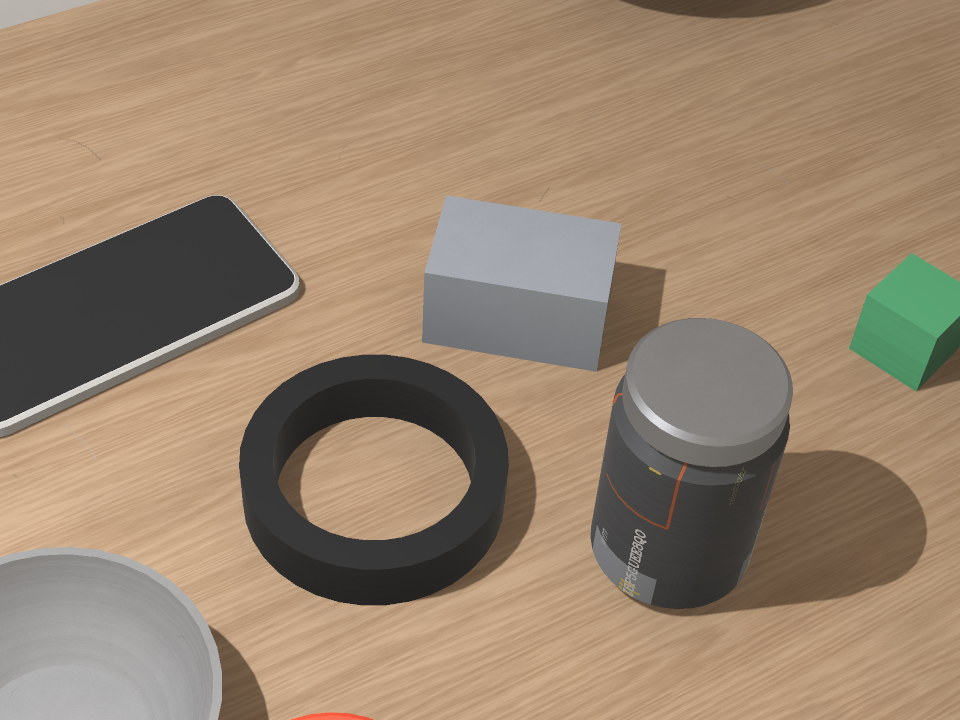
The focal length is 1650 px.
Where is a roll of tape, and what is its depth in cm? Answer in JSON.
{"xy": [373, 560], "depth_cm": 58.8}
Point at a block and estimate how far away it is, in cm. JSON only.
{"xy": [910, 322], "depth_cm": 66.4}
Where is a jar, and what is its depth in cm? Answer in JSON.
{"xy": [690, 461], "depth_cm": 54.0}
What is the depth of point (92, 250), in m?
0.702
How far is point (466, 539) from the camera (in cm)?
59.6
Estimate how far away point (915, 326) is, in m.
0.663
